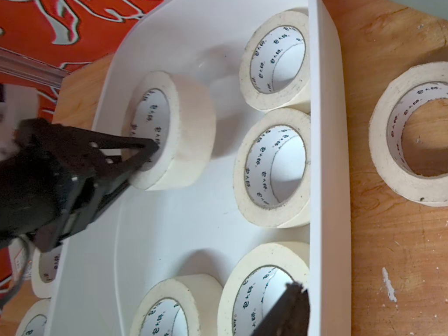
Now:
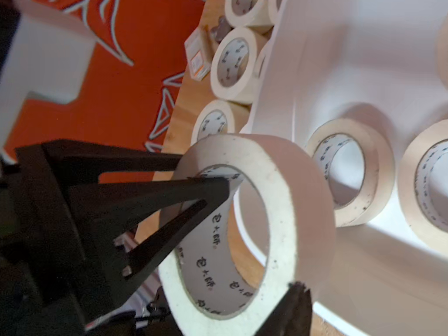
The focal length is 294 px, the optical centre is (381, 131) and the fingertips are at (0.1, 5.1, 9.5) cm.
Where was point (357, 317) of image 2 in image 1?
out of view
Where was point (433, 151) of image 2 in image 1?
[244, 287]
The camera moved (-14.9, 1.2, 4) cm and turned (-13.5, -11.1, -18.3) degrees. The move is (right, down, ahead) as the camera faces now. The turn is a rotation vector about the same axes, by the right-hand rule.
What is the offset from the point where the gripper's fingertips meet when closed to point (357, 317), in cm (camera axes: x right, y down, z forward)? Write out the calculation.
In image 1: out of view, so can't triangulate
Depth ≈ 24.5 cm
Right of the camera ≈ -2.1 cm
Down from the camera ≈ 14.5 cm
Offset = (right, down, depth) - fingertips = (-2.1, 14.5, 24.5) - (0.1, 5.1, 9.5) = (-2.2, 9.4, 15.0) cm
Between the fingers? no
